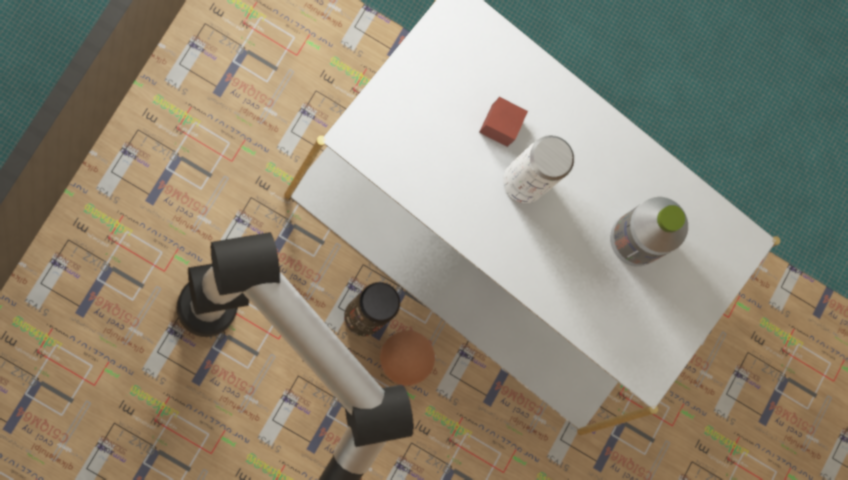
[request] Please identify which of pixel (357, 463) and the ball at pixel (407, 357) is nearest the camera.
[reply] pixel (357, 463)
[request] Need depth of the can at pixel (372, 309) from the camera. [feet]
[reply] 7.8
[request] what is distance of the bottle at pixel (649, 231) to the camera
[feet]
[reply] 7.1
[request] Does pixel (424, 74) fall at a range of less than 3 ft from the camera? Return a boolean.
[reply] False
[request] How far away does pixel (129, 381) sit from the point where this was shot? [feet]
[reply] 8.0
[request] Compute the norm of the vector from the bottle at pixel (649, 231) to the ball at pixel (407, 357). [feet]
[reply] 1.4
